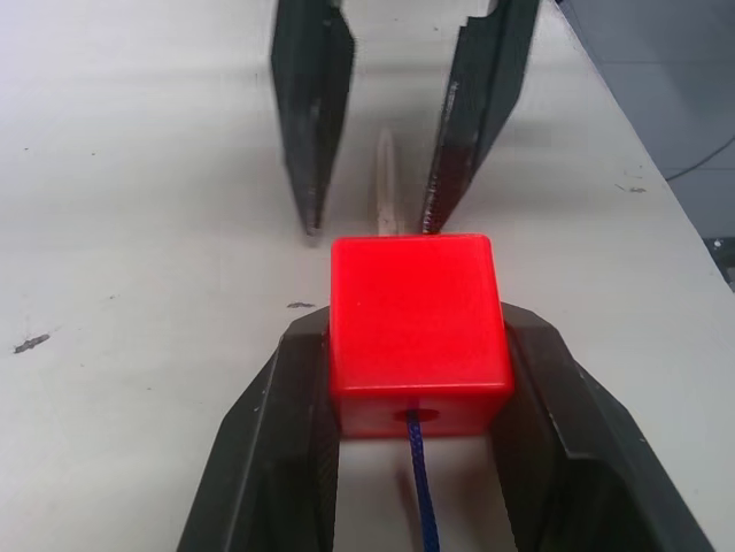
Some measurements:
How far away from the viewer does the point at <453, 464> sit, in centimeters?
Looks like 8.8 cm.

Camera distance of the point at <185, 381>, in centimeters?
About 10.1 cm.

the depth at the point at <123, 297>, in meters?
Roughly 0.113 m from the viewpoint.

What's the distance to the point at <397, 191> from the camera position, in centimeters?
Close to 12.3 cm.

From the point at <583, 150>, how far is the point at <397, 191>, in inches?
My estimate is 2.4 in.

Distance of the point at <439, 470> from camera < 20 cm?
yes

